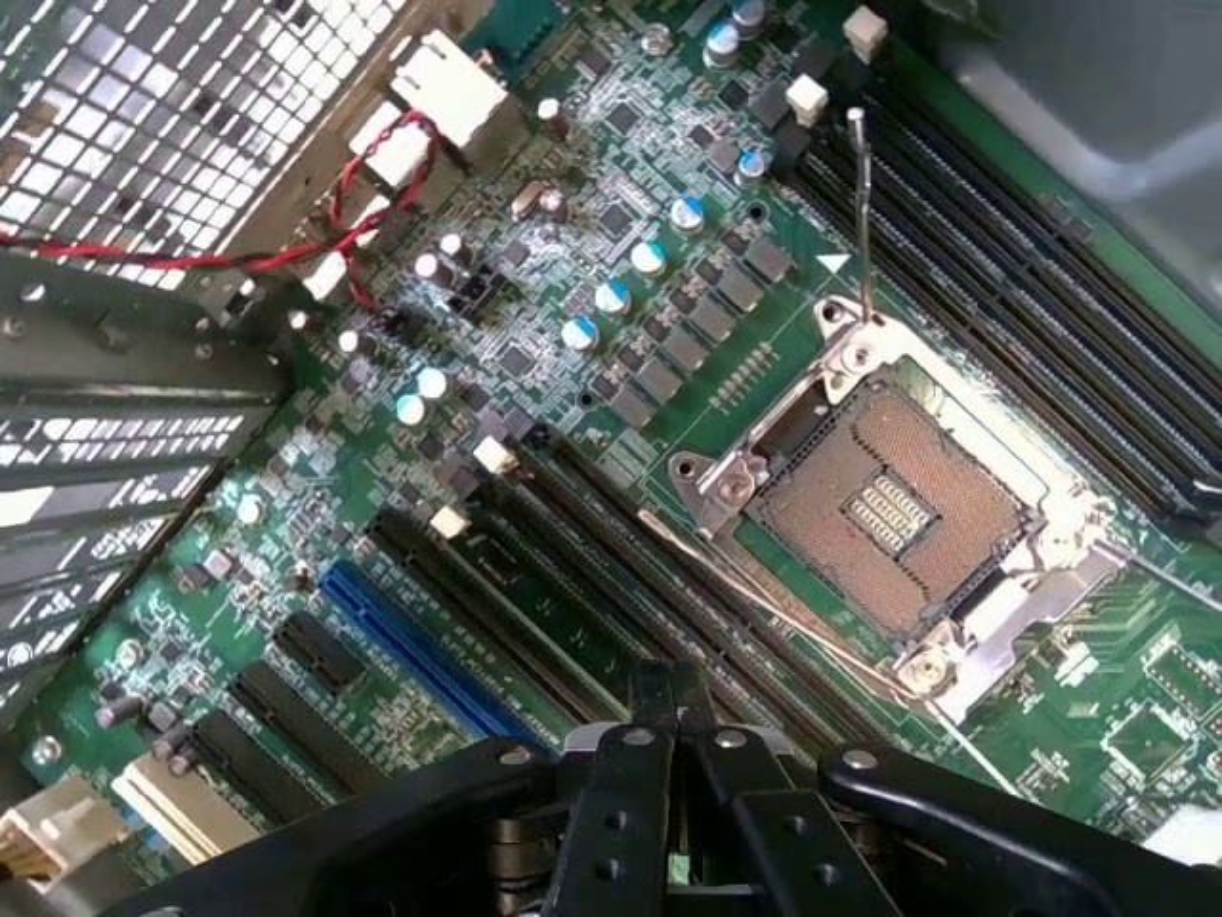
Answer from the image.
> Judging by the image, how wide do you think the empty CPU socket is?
0.058 meters
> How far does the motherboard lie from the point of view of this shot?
0.200 meters
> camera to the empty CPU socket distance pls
0.197 meters
